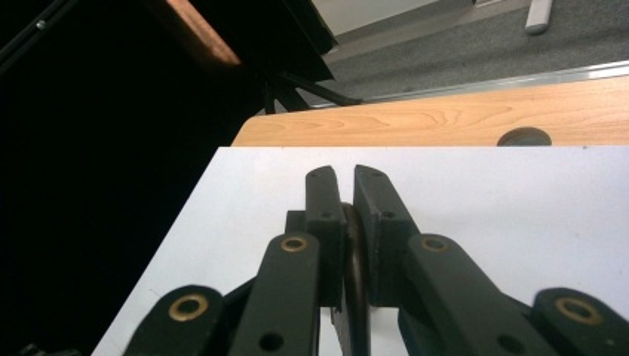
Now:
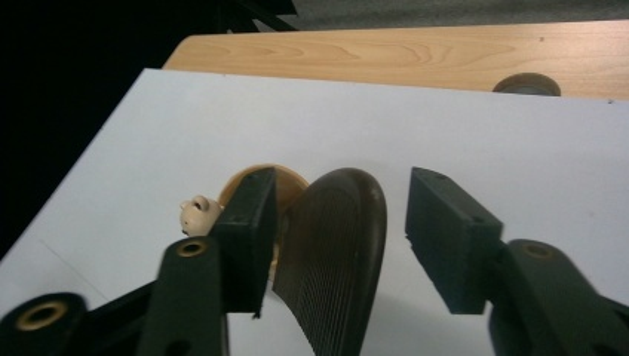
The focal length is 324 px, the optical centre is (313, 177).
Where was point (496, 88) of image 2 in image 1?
[500, 141]
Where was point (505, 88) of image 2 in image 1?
[508, 140]
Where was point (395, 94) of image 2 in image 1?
[418, 153]
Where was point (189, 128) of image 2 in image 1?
[259, 192]
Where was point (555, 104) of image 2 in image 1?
[541, 152]
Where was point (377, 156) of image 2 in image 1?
[409, 203]
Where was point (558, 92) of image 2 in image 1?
[550, 141]
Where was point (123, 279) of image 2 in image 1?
hidden
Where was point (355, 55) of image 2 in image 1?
[385, 123]
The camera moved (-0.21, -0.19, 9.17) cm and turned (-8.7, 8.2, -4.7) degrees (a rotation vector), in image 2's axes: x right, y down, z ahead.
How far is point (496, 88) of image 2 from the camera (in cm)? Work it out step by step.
Same point in image 1: (500, 141)
Lens distortion: small
Without the rotation = (500, 141) rotated by (8.7, -8.2, 4.7) degrees = (450, 107)
Shift in x = 450 - 496 = -46 px
Pixels from centre = 450 - 313 = 137 px
Depth = (focal length * move right - pixels from centre * move ahead) / shift = (324 * (-0.21) - 137 * 9.17) / (-46) = (-68.04 - 1256.29) / (-46) = -1324.33 / (-46) = 28.8 cm
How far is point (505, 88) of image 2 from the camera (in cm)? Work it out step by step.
Same point in image 1: (508, 140)
Lens distortion: small
Without the rotation = (508, 140) rotated by (8.7, -8.2, 4.7) degrees = (457, 107)
Shift in x = 457 - 505 = -48 px
Pixels from centre = 457 - 313 = 144 px
Depth = (focal length * move right - pixels from centre * move ahead) / shift = (324 * (-0.21) - 144 * 9.17) / (-48) = (-68.04 - 1320.48) / (-48) = -1388.52 / (-48) = 28.9 cm
